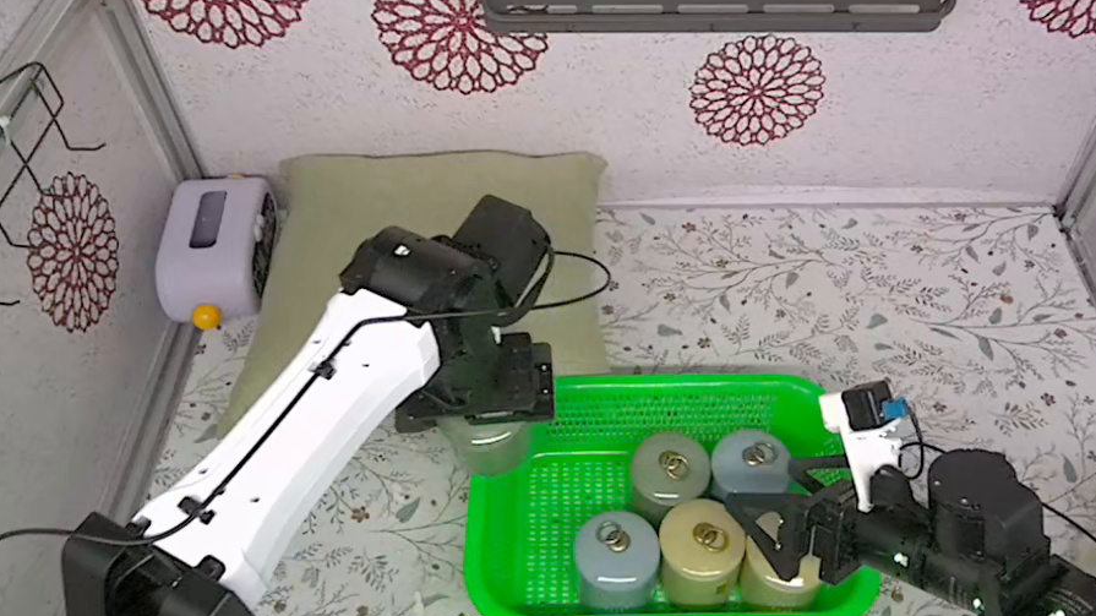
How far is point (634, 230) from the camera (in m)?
1.224
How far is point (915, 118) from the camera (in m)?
1.182
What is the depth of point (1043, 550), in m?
0.607
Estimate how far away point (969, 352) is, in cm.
109.9
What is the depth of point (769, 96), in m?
1.163
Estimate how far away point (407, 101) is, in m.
1.151
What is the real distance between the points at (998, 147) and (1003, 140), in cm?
1.6
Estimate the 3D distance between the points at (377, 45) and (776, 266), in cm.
56.8
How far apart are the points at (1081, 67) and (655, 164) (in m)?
0.543
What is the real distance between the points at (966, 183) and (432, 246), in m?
0.938
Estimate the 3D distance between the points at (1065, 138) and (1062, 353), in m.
0.306
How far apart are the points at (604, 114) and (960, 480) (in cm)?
71.4
